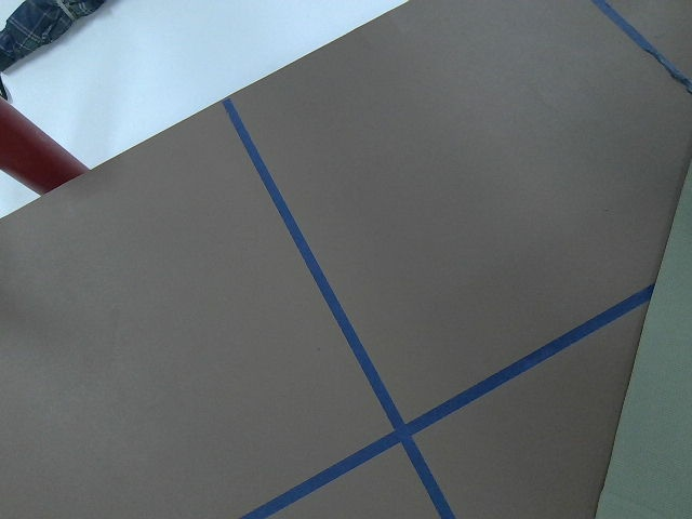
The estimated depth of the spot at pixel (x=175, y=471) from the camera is 44.1 cm.
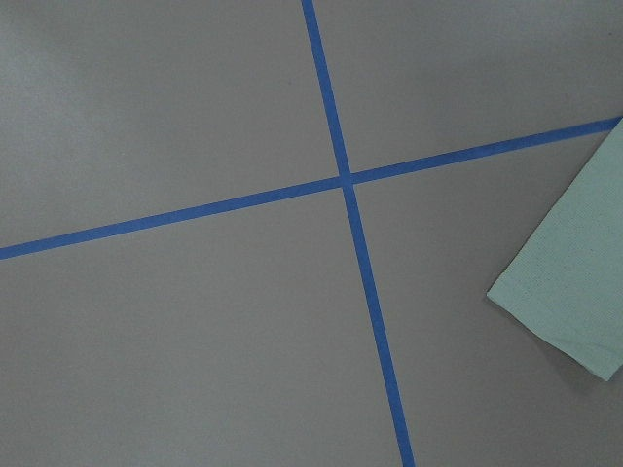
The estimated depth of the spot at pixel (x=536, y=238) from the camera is 39.3 cm.
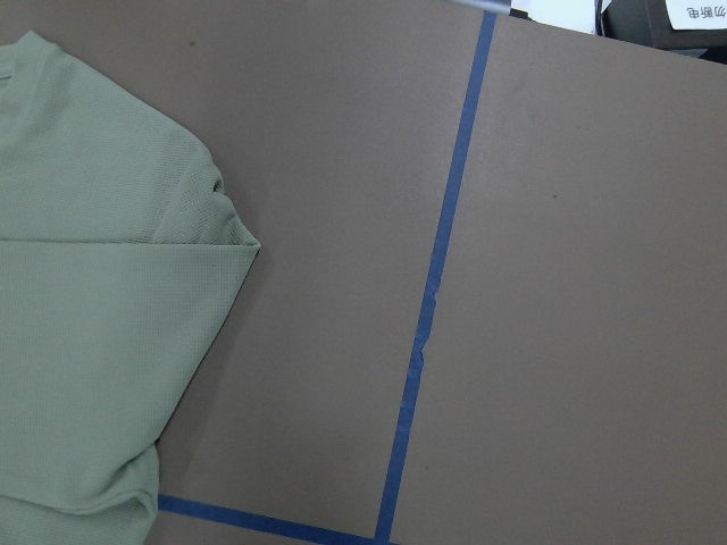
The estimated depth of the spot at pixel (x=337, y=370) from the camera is 36.6 cm.
